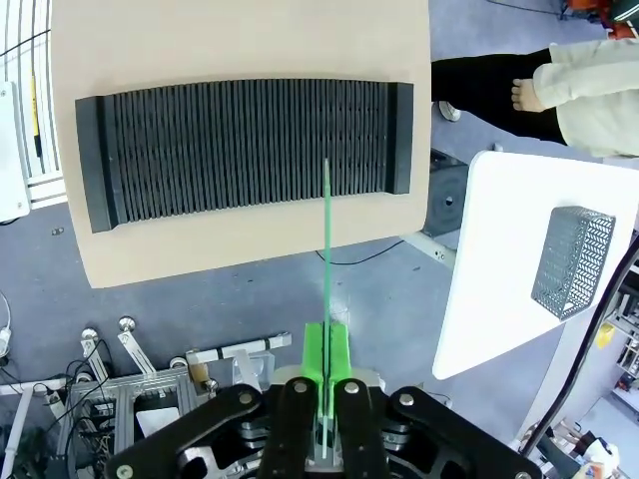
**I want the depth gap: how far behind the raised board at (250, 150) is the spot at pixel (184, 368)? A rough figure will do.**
3 ft.

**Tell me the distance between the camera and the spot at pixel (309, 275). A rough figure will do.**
5 ft.

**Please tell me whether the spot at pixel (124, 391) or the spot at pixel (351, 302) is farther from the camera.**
The spot at pixel (351, 302).

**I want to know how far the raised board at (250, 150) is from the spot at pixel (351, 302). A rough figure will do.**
5 ft.

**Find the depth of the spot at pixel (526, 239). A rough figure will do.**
3 ft.

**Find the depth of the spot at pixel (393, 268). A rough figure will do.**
6 ft.

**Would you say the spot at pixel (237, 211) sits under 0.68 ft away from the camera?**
No.

